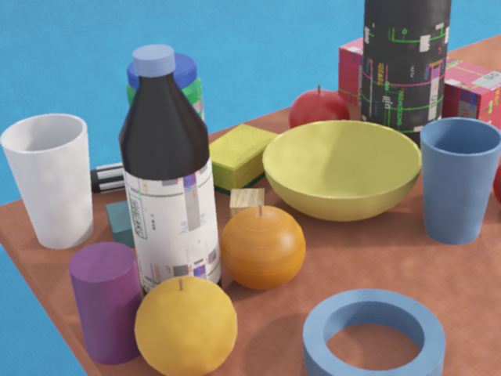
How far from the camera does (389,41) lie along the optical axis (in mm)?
756

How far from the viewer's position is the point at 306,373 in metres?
0.569

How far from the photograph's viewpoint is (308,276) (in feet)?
2.187

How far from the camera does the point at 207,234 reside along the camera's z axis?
23.96 inches

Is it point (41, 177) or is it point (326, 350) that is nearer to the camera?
point (326, 350)

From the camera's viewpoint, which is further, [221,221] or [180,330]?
[221,221]

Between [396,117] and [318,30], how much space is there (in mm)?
2292

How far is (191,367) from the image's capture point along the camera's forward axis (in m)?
0.538

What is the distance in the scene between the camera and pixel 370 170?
79.6 centimetres

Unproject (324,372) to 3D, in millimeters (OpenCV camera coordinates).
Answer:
(53, 132, 540)

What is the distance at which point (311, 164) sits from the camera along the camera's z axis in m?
0.806

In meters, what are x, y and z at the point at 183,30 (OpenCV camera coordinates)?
(-0.275, -0.649, 3.095)

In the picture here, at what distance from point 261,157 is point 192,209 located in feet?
0.747

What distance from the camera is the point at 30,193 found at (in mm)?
684

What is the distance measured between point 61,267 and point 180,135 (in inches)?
8.63

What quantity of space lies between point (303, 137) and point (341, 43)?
7.065 feet

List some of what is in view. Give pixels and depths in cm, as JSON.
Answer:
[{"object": "bowl", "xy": [342, 168], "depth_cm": 80.6}]

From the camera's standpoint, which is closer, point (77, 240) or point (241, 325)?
point (241, 325)
